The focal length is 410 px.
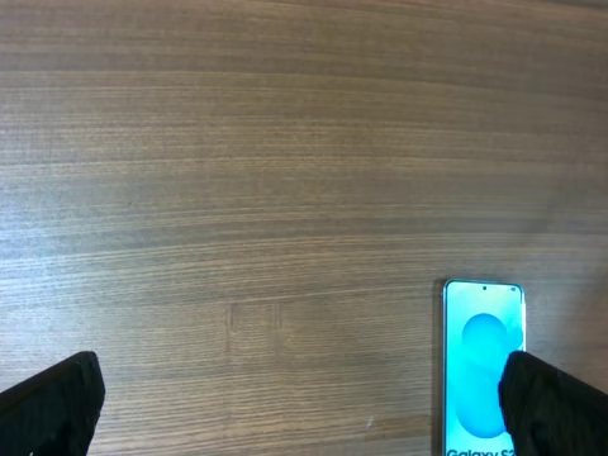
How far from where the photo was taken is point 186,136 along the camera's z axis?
1.059 ft

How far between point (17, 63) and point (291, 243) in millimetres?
250

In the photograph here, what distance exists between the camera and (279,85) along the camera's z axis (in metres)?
0.343

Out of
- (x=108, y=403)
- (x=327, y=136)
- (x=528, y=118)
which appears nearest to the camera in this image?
(x=108, y=403)

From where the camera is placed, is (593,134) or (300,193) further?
(593,134)

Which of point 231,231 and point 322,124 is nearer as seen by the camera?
point 231,231

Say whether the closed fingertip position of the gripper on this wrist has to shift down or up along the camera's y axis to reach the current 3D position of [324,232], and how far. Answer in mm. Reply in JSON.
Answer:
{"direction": "up", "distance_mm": 30}

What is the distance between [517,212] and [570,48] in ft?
0.605

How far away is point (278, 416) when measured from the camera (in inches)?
11.77

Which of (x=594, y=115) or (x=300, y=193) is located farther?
(x=594, y=115)

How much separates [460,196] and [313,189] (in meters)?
0.129

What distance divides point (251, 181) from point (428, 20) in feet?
0.747

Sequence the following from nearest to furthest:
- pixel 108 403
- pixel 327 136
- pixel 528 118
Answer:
pixel 108 403, pixel 327 136, pixel 528 118

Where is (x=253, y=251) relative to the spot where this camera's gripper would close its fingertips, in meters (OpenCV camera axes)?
(-0.038, -0.016, 0.221)

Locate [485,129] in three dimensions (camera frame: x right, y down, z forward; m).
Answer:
(0.164, -0.089, 0.370)

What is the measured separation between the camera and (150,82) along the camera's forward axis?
325 mm

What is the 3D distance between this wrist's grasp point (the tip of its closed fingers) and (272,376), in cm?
22.3

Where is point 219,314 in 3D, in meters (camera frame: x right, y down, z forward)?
(-0.062, 0.064, 0.304)

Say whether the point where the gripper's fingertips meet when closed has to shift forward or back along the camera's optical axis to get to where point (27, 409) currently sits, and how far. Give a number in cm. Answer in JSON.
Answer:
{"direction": "back", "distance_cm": 2.5}

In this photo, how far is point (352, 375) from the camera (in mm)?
313

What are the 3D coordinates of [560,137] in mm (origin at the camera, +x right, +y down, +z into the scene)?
(241, -85, 383)

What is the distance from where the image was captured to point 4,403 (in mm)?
67

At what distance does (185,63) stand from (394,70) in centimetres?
17.9

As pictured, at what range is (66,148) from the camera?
1.003 ft

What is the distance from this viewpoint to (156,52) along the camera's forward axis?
330 mm

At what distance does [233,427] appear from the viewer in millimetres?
293

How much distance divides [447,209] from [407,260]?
2.31 inches
